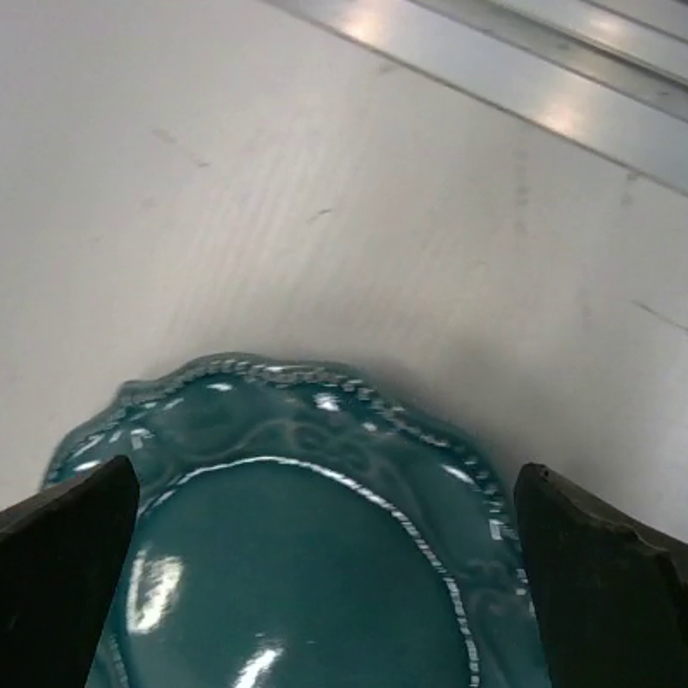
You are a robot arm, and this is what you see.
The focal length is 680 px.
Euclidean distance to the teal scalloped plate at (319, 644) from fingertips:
10.1 cm.
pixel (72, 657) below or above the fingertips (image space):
Below.
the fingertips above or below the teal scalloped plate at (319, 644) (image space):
Above.
